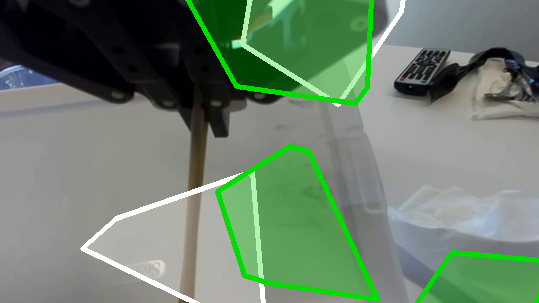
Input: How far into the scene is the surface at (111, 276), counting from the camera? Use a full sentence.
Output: The distance between the lens and the surface at (111, 276) is 19.3 centimeters.
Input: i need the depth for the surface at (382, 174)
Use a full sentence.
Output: The surface at (382, 174) sits 32.0 centimeters from the camera.
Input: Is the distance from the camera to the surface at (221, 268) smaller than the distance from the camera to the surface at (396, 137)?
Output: yes
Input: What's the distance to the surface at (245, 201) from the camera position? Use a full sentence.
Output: The depth of the surface at (245, 201) is 20.5 centimeters.
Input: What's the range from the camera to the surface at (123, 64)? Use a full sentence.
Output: Seen from the camera, the surface at (123, 64) lies at a depth of 9.5 centimeters.
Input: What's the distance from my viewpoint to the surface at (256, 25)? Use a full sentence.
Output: From the look of it, the surface at (256, 25) is 11.9 centimeters from the camera.
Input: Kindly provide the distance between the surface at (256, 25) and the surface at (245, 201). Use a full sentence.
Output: The actual distance between the surface at (256, 25) and the surface at (245, 201) is close to 11.9 centimeters.
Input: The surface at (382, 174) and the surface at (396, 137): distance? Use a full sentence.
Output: Between the surface at (382, 174) and the surface at (396, 137), the distance is 8.3 centimeters.
